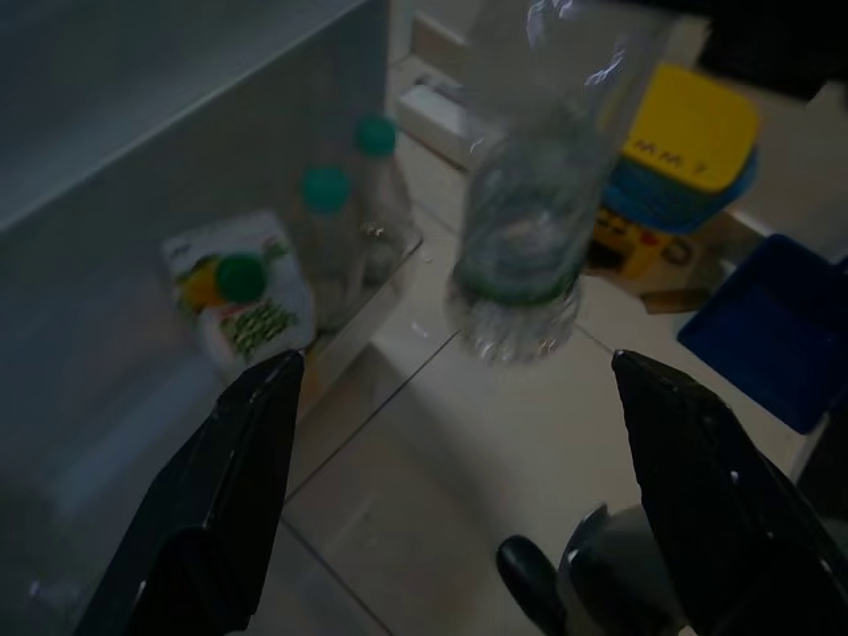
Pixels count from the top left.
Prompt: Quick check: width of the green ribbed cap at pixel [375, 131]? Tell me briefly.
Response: Just about 0.027 m.

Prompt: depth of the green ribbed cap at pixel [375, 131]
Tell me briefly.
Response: The depth is 0.361 m.

